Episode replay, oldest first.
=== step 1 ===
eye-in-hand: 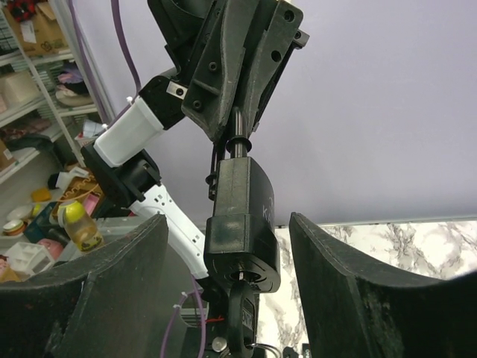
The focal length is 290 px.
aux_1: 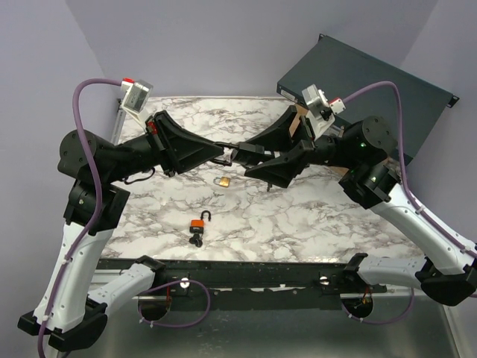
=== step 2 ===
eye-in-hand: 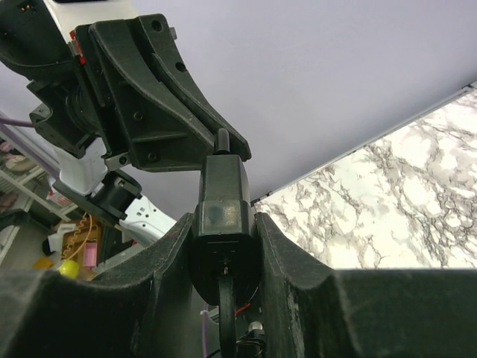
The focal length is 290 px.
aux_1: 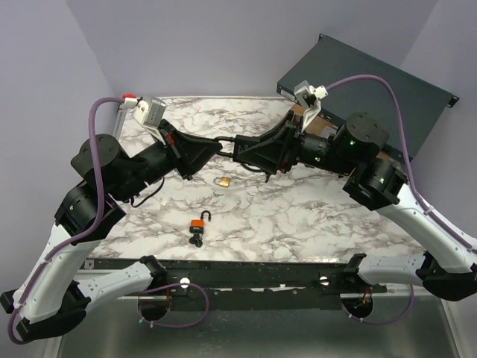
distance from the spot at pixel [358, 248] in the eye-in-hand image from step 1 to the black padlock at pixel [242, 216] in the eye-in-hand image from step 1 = 28 inches.
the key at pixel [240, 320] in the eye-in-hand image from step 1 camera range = 4 inches.
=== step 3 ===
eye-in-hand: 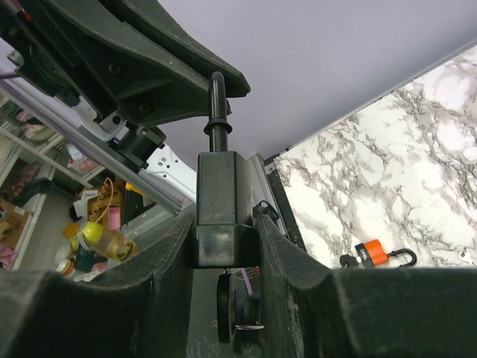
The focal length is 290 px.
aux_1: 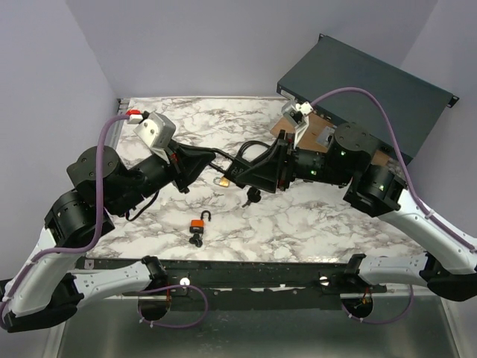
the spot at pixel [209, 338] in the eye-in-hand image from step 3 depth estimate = 24 inches.
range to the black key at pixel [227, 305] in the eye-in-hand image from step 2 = 4 inches.
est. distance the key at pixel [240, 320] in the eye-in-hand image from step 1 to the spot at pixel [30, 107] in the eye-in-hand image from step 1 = 104 inches.
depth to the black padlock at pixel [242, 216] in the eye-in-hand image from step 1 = 4 inches.
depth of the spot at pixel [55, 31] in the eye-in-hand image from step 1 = 71 inches.
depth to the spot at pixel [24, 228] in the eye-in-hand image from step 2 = 91 inches.
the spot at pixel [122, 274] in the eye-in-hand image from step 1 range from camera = 4 inches.
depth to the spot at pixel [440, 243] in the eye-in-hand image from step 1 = 28 inches.
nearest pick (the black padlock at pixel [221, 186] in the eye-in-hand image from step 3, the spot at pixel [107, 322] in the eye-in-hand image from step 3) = The spot at pixel [107, 322] in the eye-in-hand image from step 3.
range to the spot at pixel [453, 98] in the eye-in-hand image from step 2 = 29 inches.
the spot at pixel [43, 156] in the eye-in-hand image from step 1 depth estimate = 95 inches.
